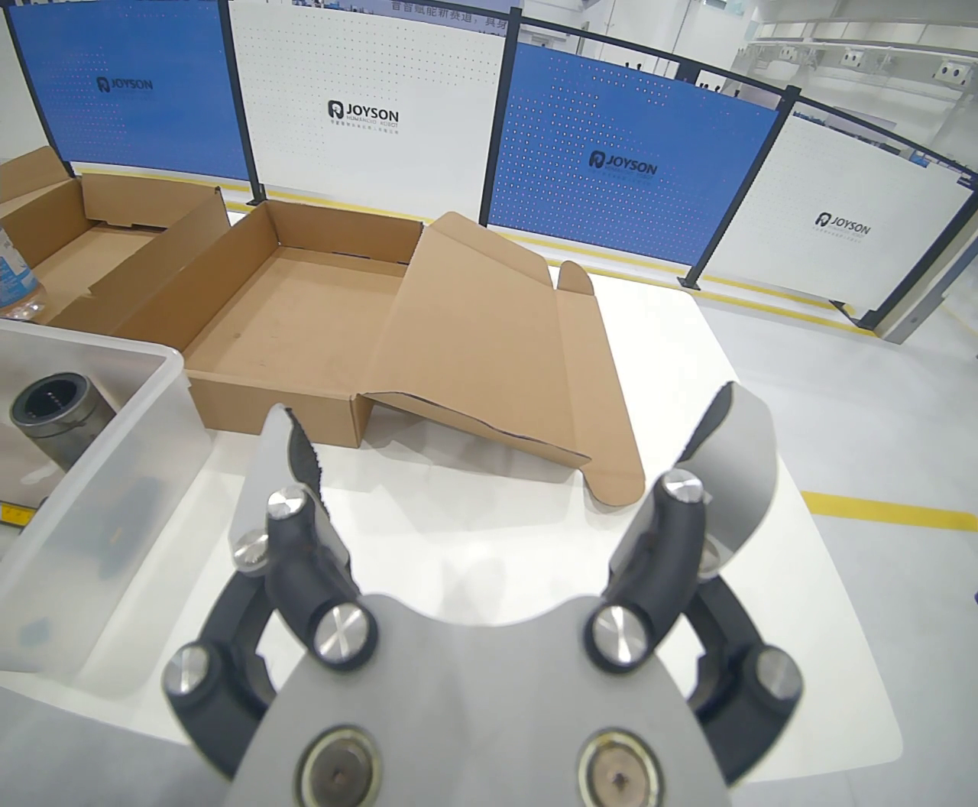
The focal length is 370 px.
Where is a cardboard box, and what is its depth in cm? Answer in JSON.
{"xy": [307, 309], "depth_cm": 42.7}
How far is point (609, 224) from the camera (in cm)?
227.8
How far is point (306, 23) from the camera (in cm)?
169.9
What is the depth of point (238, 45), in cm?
176.7
